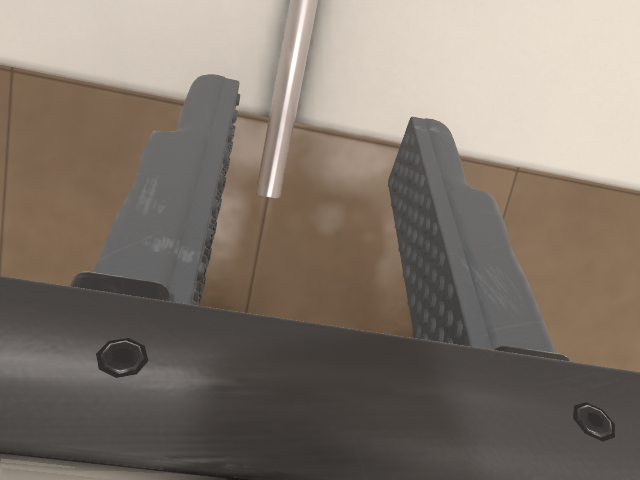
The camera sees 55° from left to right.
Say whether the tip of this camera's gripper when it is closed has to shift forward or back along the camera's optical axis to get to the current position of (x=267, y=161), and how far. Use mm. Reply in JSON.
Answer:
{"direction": "forward", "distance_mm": 73}

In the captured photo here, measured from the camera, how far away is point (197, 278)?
0.093m

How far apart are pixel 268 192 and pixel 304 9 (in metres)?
0.065

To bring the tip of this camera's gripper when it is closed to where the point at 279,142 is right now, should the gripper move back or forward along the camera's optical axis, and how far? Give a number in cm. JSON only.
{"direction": "forward", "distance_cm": 7.1}

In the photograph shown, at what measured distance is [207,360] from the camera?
0.201 ft

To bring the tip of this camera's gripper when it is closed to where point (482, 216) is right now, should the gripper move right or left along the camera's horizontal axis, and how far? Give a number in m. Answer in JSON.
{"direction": "right", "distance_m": 0.032}

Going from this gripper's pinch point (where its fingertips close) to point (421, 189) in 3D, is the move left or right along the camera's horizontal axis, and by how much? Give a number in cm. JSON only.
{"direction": "right", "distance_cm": 2.2}

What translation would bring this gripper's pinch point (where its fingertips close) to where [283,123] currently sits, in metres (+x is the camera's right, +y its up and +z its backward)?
(-0.013, 0.016, -0.069)

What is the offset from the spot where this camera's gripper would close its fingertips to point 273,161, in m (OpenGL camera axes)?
(-0.017, 0.002, -0.072)

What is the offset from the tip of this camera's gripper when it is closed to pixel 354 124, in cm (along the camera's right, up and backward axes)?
(1.4, 1.8, -8.1)

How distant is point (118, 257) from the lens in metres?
0.087

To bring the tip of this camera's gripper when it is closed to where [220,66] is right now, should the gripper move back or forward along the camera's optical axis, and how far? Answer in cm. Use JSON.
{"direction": "forward", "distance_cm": 7.0}

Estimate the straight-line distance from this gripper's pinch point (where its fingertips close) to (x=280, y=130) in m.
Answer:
0.072

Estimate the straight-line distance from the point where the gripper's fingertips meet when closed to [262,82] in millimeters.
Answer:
82

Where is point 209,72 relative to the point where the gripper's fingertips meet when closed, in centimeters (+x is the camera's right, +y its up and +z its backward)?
(-4.0, 3.4, -7.0)

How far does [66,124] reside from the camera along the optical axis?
92.9cm

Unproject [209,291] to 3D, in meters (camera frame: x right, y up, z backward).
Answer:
(-0.187, -0.087, -1.031)

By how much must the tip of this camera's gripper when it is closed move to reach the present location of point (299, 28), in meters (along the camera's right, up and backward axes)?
(-0.007, 0.047, -0.060)
